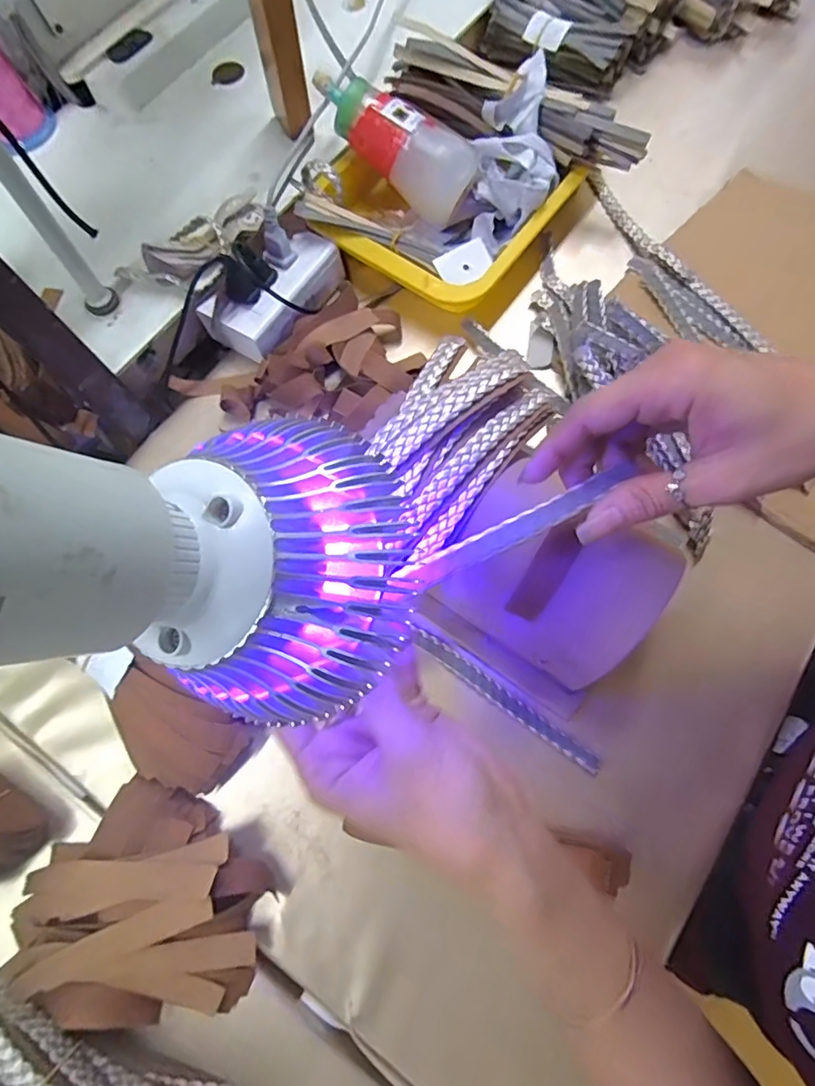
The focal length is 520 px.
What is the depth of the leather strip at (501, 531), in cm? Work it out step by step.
Edge pixels: (396, 587), (636, 471)
Physical span ~ 12.4 cm
Apparent span = sqrt((636 - 396)**2 + (587 - 471)**2) = 267 px
Depth = focal length * physical span / apparent span = 520 * 12.4 / 267 = 24.1 cm
